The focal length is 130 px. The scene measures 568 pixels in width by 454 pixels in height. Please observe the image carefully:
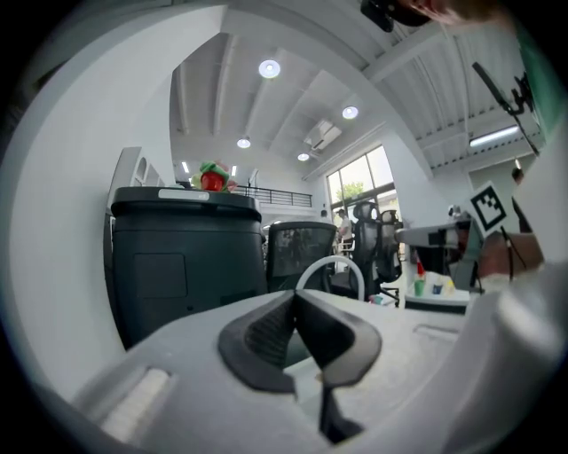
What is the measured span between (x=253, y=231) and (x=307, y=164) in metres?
7.347

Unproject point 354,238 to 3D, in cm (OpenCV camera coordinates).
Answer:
(53.2, 10.3, 98.7)

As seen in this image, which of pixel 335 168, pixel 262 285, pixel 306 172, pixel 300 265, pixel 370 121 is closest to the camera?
pixel 262 285

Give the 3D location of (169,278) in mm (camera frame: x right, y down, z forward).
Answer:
(-320, 148, 283)

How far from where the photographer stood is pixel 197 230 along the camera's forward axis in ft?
1.145

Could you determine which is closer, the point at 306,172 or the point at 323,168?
the point at 323,168

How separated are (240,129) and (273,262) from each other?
6012 mm

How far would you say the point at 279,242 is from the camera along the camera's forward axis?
0.725 meters

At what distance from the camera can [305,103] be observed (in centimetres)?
362.5

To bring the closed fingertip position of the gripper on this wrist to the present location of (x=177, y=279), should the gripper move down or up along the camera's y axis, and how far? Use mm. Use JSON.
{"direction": "down", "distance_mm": 98}

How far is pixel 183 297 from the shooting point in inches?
11.47

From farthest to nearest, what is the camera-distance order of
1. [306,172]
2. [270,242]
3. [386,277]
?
1. [306,172]
2. [386,277]
3. [270,242]

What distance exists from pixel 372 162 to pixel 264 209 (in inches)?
188.57

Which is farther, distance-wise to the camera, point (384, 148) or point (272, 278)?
point (384, 148)

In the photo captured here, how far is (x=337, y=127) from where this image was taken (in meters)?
4.538

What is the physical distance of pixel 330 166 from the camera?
5.841 metres

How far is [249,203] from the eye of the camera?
40.8cm

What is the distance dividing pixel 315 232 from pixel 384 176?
5.099 meters

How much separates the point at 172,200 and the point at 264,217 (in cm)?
558.1

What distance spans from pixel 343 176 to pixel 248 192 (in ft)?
14.388

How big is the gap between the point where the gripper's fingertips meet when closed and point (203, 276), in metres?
0.350

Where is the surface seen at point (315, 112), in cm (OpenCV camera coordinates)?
(103.8, -413.5, 397.6)

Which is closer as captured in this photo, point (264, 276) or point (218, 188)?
point (218, 188)

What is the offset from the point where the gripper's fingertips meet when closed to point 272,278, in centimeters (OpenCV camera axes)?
(-9.1, 26.5, 64.5)

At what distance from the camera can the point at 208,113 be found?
358.7cm

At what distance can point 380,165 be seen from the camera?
4.197 m

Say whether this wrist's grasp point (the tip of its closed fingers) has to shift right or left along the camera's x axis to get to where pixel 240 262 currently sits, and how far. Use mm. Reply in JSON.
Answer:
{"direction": "left", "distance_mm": 158}
